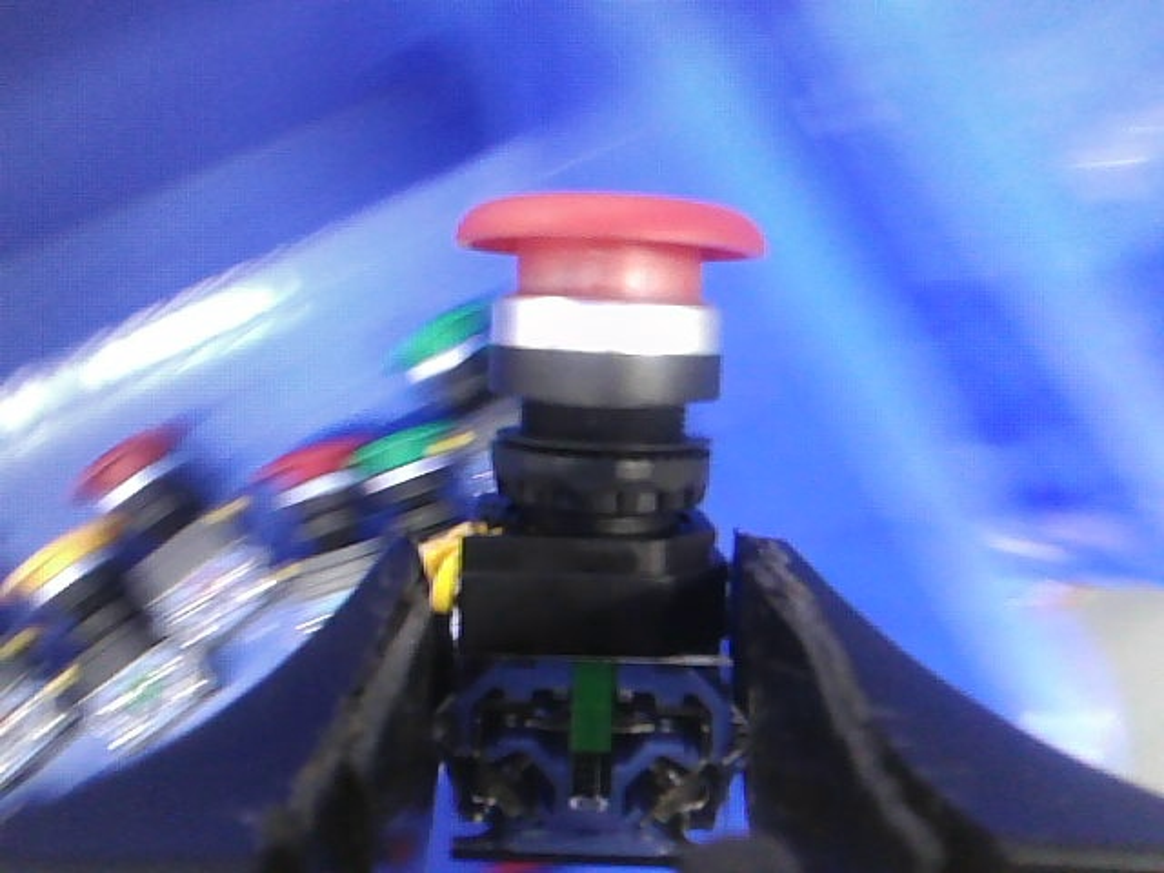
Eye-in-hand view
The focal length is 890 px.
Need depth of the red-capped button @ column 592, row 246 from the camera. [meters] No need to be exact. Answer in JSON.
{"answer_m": 0.10}
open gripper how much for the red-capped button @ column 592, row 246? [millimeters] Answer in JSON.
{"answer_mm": 12}
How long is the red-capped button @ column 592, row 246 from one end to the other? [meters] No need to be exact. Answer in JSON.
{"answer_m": 0.04}
